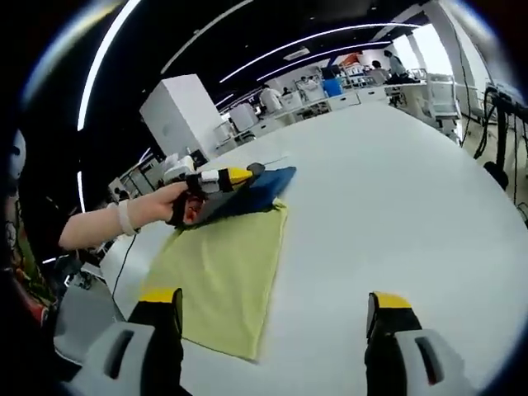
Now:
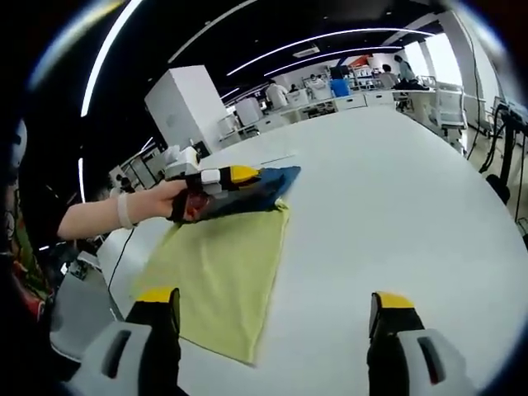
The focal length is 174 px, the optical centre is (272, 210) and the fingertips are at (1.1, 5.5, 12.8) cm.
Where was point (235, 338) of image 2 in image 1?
[238, 335]
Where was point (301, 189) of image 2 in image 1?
[298, 188]
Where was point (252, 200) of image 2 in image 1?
[250, 200]
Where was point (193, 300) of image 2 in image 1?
[196, 302]
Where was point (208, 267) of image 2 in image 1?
[209, 268]
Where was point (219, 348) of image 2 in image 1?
[222, 347]
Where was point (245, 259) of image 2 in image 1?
[245, 258]
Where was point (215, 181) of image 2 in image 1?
[215, 180]
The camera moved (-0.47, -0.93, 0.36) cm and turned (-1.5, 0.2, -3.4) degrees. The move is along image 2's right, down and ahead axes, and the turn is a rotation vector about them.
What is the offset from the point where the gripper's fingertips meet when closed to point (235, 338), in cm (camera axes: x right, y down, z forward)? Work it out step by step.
In image 1: (238, 335)
Lens distortion: too large to triangulate
Depth by eye ≈ 14.1 cm
Right of the camera ≈ -3.8 cm
Down from the camera ≈ 13.1 cm
Offset = (right, down, depth) - fingertips = (-3.8, 13.1, 14.1) - (1.1, 5.5, 12.8) = (-4.9, 7.6, 1.3) cm
Between the fingers? no
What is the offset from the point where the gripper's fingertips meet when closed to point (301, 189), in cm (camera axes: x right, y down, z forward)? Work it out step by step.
In image 1: (298, 188)
Lens distortion: small
Without the rotation = (298, 188) rotated by (1.5, -0.2, 3.4) degrees = (299, 185)
Parallax in y = 185 - 189 = -4 px, too small to triangulate
Depth by eye ≈ 32.3 cm
Right of the camera ≈ 5.5 cm
Down from the camera ≈ -4.0 cm
Offset = (right, down, depth) - fingertips = (5.5, -4.0, 32.3) - (1.1, 5.5, 12.8) = (4.4, -9.5, 19.5) cm
Between the fingers? no
